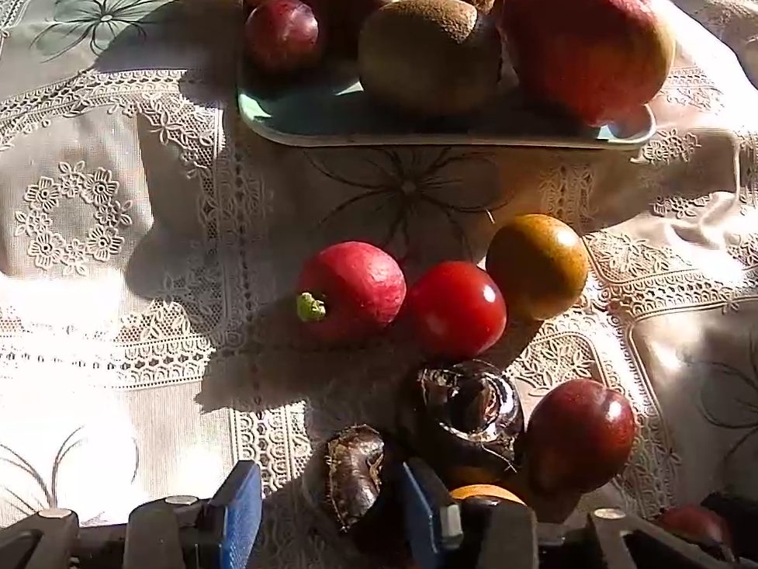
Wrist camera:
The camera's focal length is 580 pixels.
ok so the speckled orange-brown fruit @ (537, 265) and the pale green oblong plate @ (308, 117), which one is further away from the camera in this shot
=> pale green oblong plate
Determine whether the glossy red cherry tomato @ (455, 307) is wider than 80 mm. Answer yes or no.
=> No.
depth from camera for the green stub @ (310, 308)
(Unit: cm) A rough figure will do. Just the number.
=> 18
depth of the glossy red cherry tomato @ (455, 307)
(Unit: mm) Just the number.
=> 185
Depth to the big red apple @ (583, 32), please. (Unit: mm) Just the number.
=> 184
